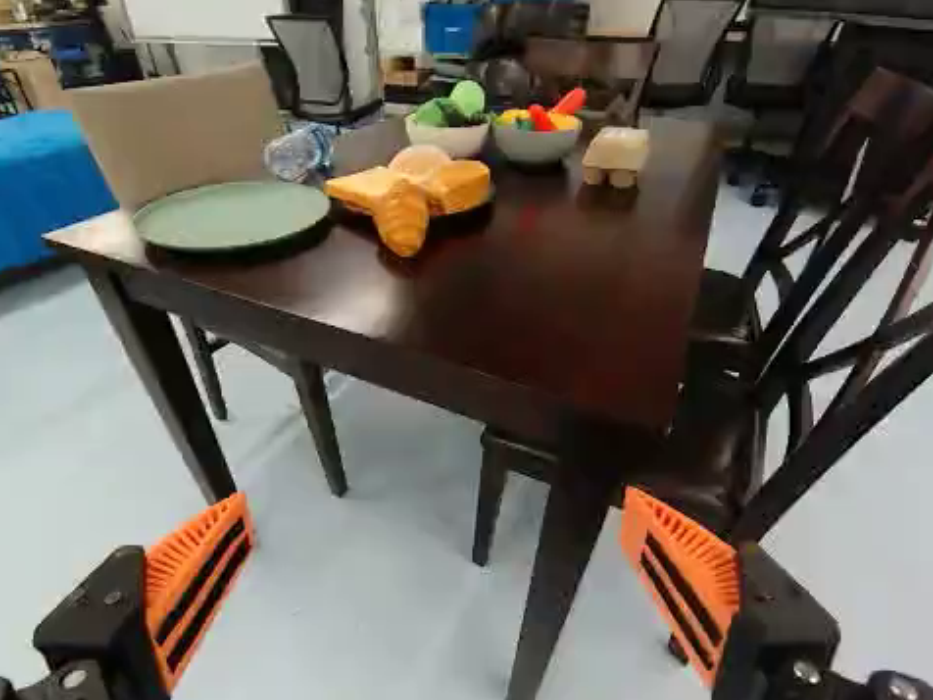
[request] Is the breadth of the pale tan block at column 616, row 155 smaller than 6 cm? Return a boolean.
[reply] false
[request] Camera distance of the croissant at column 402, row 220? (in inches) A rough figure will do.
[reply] 21 in
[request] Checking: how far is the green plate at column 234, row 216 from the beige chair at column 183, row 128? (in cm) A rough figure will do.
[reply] 60 cm
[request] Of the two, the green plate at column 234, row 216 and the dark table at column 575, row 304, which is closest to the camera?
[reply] the dark table
